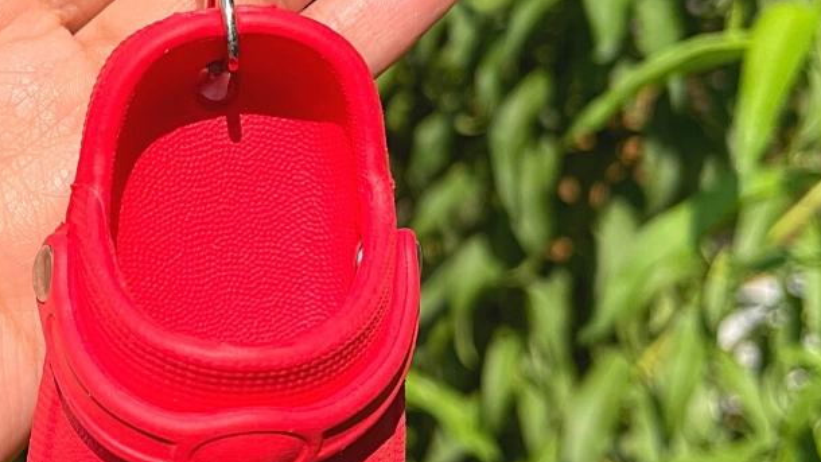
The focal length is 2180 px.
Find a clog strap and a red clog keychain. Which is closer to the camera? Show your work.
Clog strap: at (241, 426), depth ≈ 25.6 cm
Red clog keychain: at (217, 334), depth ≈ 28.3 cm
Depths: 25.6 < 28.3
Answer: clog strap
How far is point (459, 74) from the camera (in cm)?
40.7
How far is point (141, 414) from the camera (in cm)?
25.7
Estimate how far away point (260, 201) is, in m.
0.283
